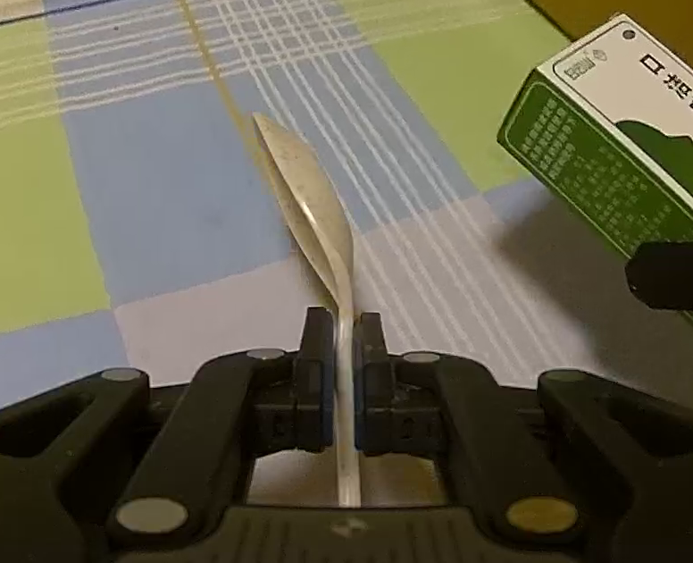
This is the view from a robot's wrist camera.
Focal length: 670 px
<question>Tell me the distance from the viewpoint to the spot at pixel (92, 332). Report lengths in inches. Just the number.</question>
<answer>8</answer>
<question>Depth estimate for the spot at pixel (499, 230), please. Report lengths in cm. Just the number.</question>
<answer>25</answer>
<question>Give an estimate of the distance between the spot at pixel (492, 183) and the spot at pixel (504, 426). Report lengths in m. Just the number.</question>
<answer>0.19</answer>
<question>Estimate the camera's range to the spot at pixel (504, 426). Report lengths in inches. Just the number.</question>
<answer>3</answer>
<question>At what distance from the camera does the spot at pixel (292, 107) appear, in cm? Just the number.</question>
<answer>27</answer>
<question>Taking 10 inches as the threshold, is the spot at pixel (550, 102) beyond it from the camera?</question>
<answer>No.</answer>
